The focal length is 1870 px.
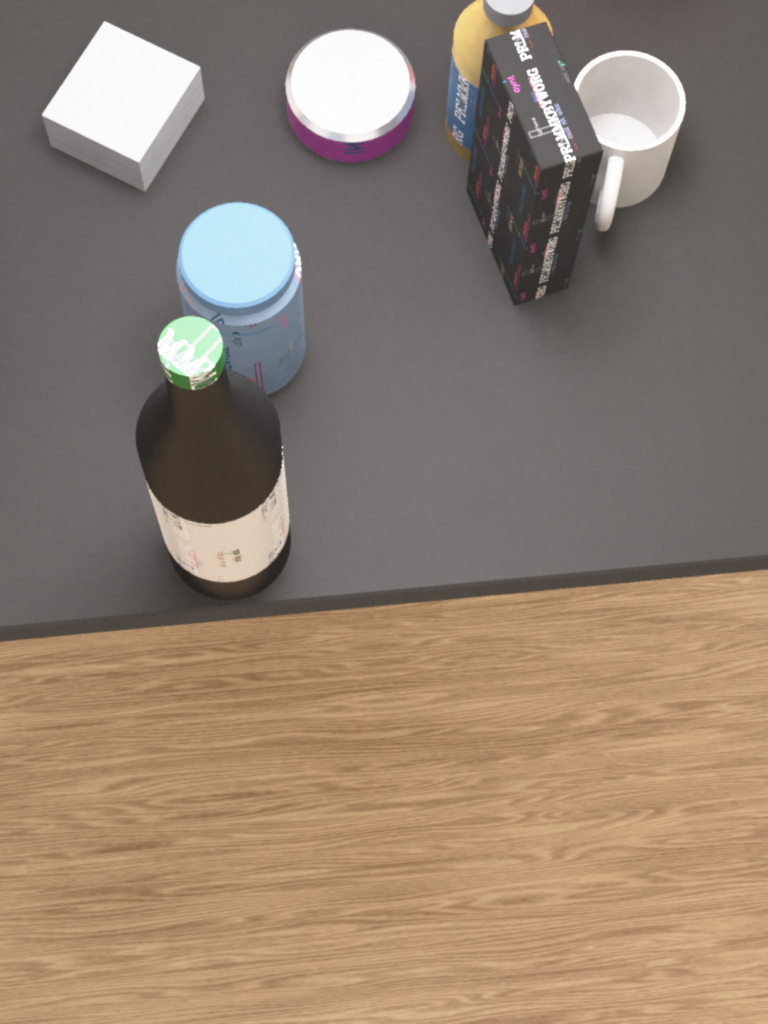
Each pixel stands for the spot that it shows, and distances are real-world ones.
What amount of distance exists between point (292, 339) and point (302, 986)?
0.96 meters

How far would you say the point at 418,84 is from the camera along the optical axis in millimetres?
1259

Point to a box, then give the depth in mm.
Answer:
[531, 162], 1051 mm

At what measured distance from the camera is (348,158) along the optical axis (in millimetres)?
1229

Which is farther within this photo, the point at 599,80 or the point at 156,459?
the point at 599,80

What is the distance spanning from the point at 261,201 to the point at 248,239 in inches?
6.61

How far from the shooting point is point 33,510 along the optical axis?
45.61 inches

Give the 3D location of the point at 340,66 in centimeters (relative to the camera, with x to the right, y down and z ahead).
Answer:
(-2.8, -29.2, 122.2)

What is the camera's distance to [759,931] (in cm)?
191.8

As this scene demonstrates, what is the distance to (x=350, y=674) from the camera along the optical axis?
6.548 feet

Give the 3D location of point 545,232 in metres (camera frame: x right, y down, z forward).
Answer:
(0.097, -0.167, 1.118)

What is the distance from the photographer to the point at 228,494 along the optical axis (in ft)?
3.16

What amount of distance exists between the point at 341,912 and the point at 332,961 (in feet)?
0.16

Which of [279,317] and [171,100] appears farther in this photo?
[171,100]

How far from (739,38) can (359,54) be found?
10.41 inches

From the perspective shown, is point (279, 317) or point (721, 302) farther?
point (721, 302)

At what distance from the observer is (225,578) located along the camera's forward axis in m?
1.10

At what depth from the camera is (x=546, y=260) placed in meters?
1.16
